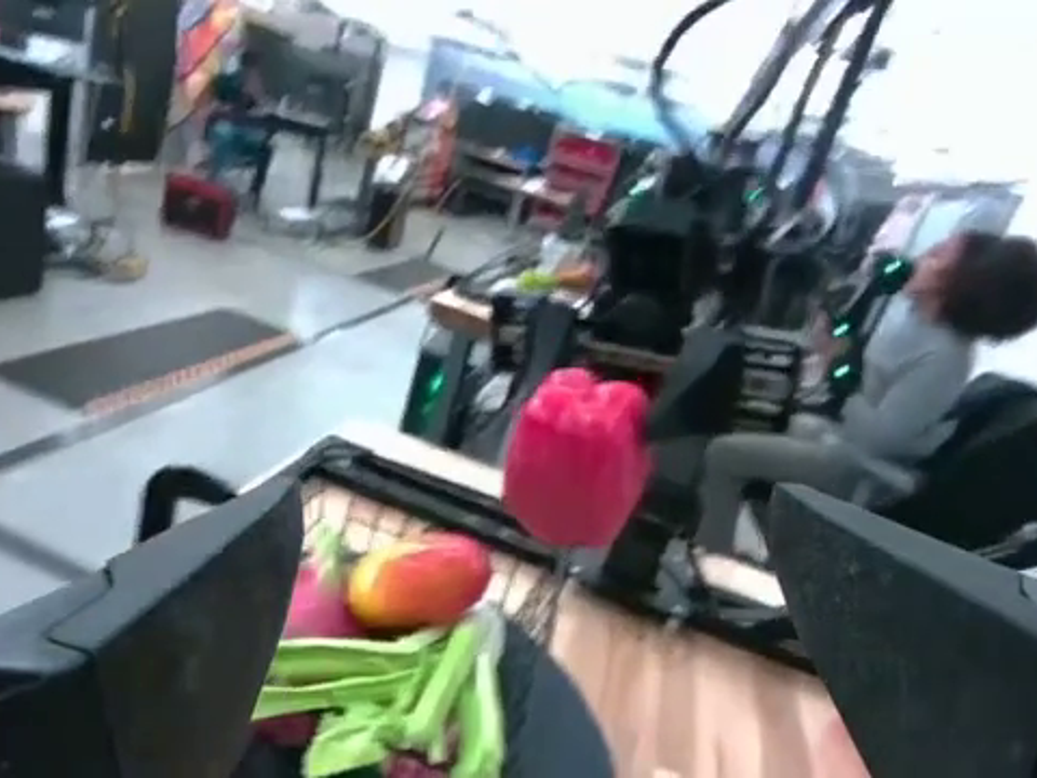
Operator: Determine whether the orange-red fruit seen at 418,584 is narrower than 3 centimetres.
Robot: No
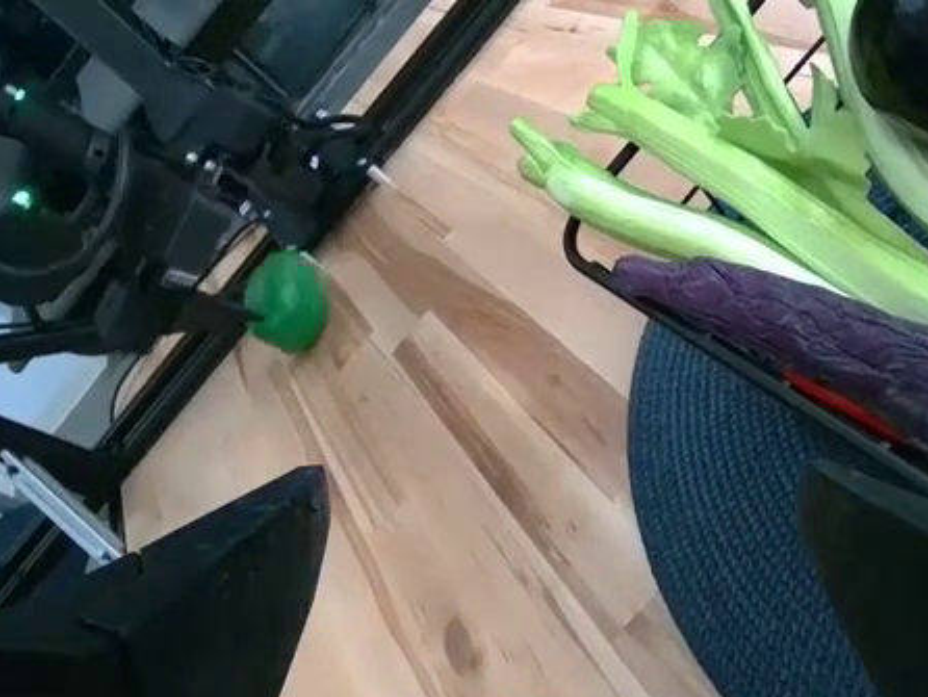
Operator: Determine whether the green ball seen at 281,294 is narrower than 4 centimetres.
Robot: No
